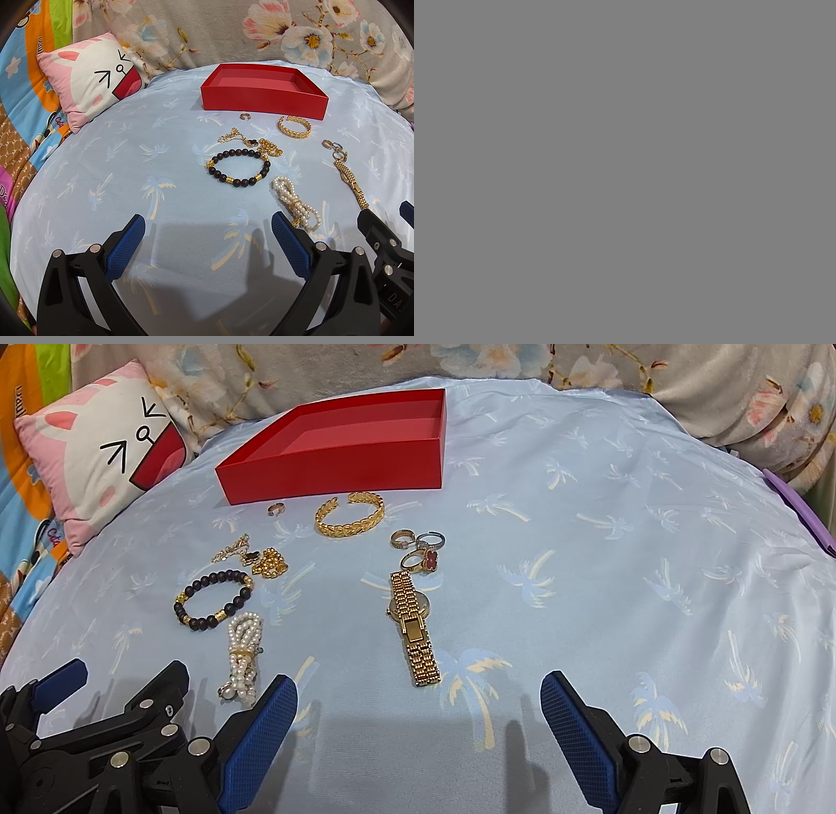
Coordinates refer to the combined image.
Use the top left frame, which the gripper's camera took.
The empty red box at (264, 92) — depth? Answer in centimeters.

Close to 23.9 cm.

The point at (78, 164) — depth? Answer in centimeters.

Close to 23.0 cm.

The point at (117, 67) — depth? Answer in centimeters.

Close to 40.8 cm.

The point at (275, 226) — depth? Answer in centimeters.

Close to 10.5 cm.

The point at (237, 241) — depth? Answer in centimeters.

Close to 12.2 cm.

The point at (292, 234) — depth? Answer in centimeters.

Close to 7.9 cm.

